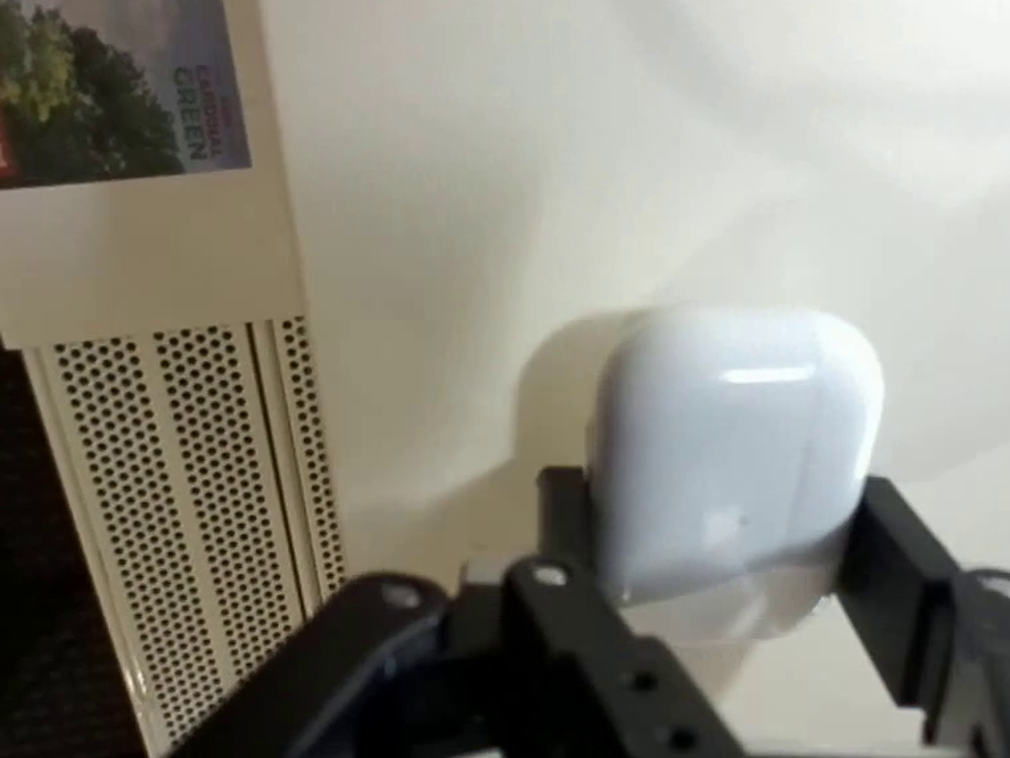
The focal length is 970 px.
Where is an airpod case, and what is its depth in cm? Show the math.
Pixel: (734, 457)
Opposite edges: (585, 477), (865, 477)
Size in the image = 865 - 585 = 280 px
Real size: about 4.4 cm
Depth = focal length * real size / size in the image = 970 * 4.4 / 280 = 15.2 cm
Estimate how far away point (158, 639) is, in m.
0.379
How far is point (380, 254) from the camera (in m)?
0.151
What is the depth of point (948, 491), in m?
0.190
